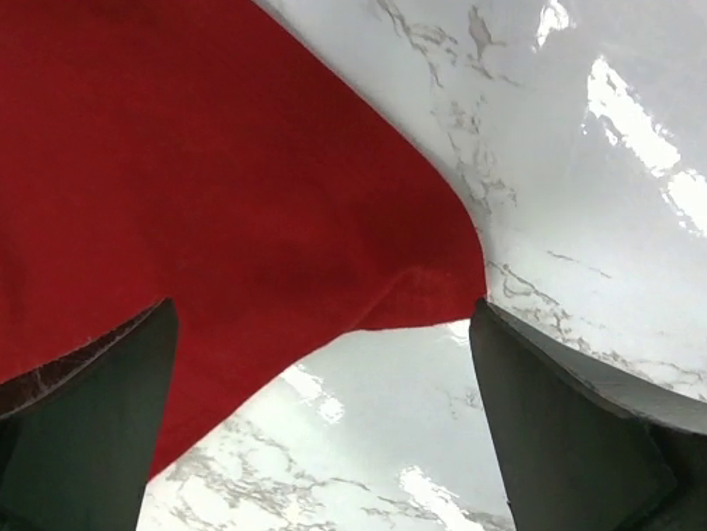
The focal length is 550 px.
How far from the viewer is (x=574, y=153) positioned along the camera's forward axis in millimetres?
160

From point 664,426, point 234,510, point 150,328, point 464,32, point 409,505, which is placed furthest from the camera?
point 234,510

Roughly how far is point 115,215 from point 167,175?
0.097ft

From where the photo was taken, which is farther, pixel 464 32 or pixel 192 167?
pixel 192 167

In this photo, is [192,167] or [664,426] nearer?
[664,426]

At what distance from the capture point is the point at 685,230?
0.538 feet

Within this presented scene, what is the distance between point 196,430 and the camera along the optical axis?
0.25 metres

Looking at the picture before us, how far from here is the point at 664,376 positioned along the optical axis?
188 mm

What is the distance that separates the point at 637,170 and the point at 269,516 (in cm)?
22.2

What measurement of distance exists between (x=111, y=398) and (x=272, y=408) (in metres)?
0.14

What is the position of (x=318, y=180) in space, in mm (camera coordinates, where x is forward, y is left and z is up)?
(179, 12, 28)

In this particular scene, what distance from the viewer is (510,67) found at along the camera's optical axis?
15.2cm

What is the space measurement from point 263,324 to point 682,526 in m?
0.16

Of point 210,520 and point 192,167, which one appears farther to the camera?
point 210,520

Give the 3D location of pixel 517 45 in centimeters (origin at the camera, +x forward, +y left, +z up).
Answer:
(14.9, -4.5, 6.0)

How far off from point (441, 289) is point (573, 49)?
0.270 feet

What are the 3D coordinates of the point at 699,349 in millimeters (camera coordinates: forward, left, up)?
(181, -111, -27)

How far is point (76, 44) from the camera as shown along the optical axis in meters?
0.17

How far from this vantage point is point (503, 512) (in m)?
0.23

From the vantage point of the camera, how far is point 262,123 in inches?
6.82

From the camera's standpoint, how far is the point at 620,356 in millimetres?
188

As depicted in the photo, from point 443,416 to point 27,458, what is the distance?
166mm

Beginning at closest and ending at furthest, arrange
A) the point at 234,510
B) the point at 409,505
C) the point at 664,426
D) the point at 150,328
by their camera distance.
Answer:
the point at 664,426 < the point at 150,328 < the point at 409,505 < the point at 234,510
